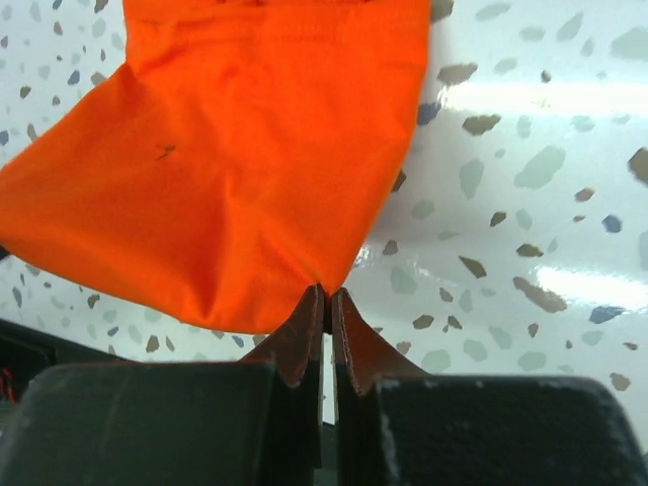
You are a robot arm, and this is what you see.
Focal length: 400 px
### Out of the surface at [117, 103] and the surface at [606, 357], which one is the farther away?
The surface at [117, 103].

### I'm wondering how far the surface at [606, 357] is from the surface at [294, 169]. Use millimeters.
204 mm.

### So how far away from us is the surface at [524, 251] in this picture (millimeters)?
223 mm.

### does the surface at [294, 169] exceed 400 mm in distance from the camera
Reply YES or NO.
NO.

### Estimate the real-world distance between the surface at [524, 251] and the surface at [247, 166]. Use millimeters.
169 mm.

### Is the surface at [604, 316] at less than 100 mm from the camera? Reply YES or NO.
NO.

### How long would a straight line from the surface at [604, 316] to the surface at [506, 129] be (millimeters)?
115 mm.

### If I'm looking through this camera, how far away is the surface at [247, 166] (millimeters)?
240 mm.

